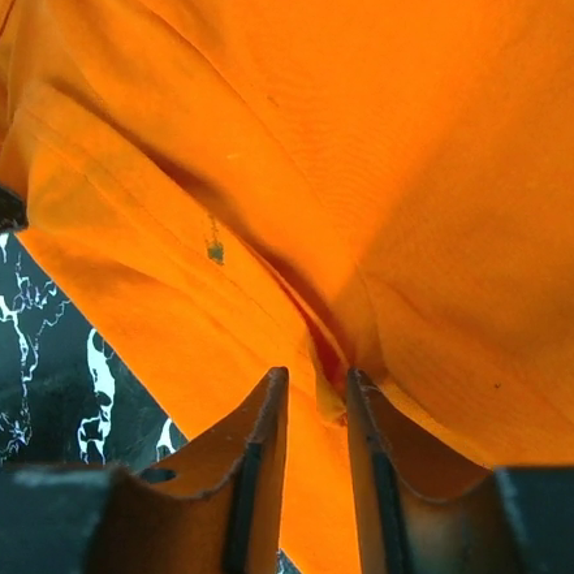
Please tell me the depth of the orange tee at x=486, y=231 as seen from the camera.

It's 0.136 metres away.

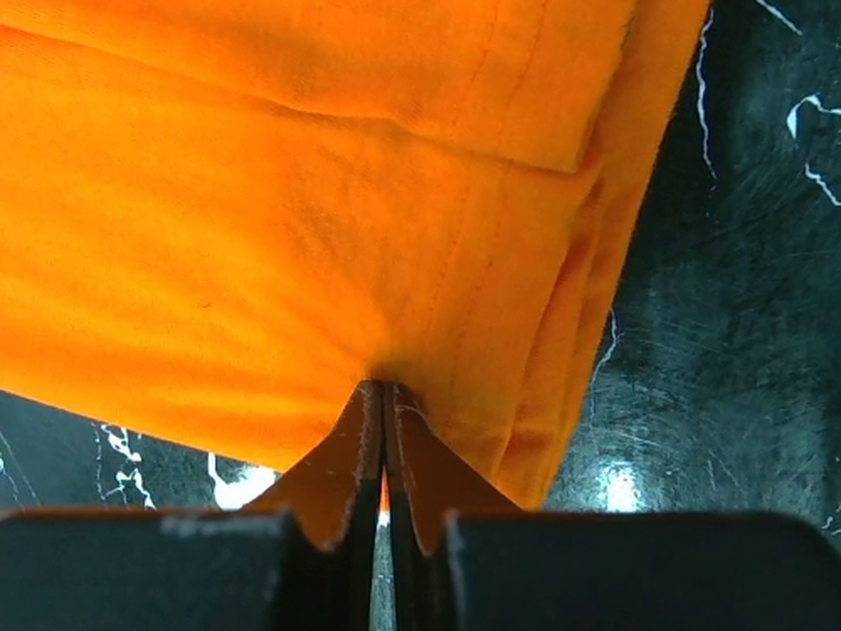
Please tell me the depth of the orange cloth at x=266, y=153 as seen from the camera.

It's 0.130 metres away.

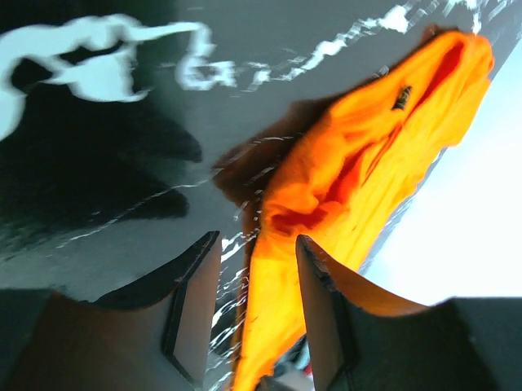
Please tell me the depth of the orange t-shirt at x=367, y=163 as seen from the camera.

It's 0.224 metres away.

